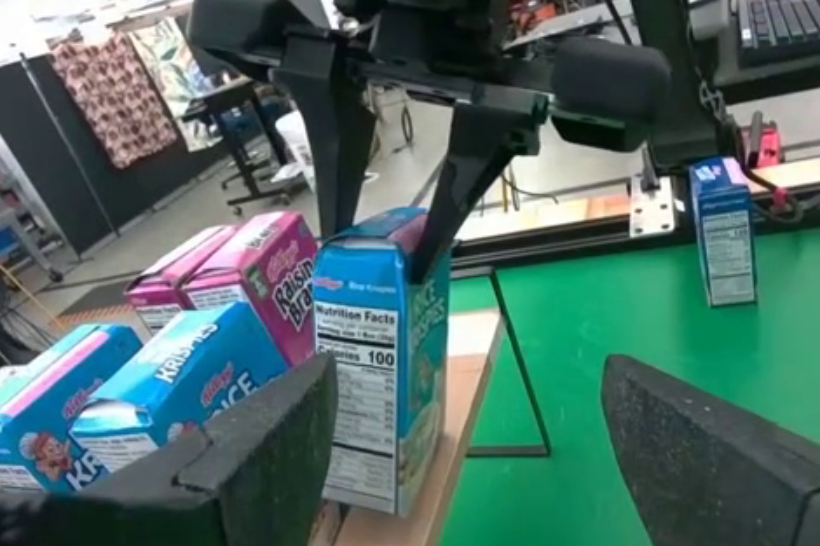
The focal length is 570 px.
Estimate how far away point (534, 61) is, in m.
0.217
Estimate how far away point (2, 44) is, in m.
4.482
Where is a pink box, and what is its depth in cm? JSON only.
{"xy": [259, 271], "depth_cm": 29.5}
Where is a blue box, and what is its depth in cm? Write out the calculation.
Pixel: (719, 185)
Edges: (717, 157), (731, 303)
Size in pixels = sqrt((731 - 717)**2 + (303 - 157)**2) = 147 px
Physical size ~ 13.8 cm
Distance = focal length * physical size / size in pixels = 570 * 13.8 / 147 = 53.5 cm
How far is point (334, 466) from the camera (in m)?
0.253
